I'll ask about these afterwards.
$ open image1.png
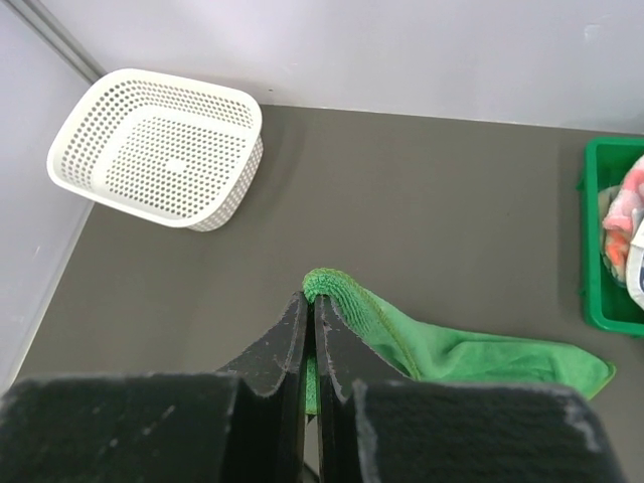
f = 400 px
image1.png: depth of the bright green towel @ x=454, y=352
Its depth is about 18.8 inches.

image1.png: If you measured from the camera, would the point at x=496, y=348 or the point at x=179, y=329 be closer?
The point at x=496, y=348 is nearer the lens.

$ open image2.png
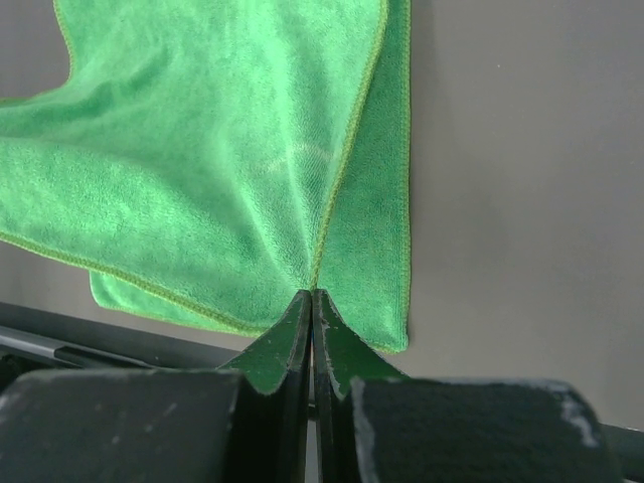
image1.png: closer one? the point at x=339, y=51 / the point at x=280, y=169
The point at x=339, y=51, it seems.

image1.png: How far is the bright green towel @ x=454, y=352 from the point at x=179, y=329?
That's roughly 15.4 inches.

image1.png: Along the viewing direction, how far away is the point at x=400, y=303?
21.3 inches or so.

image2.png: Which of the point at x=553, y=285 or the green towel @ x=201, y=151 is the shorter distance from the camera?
The point at x=553, y=285 is closer to the camera.

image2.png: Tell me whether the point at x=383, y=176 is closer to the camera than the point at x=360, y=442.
nope

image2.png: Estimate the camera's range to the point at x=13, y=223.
10.9 inches or so.

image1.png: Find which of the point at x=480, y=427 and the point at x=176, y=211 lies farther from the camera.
The farther one is the point at x=176, y=211.

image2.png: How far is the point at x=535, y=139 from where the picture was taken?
It's 8.6 inches away.

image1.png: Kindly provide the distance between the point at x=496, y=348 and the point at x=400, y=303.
~5.1 inches

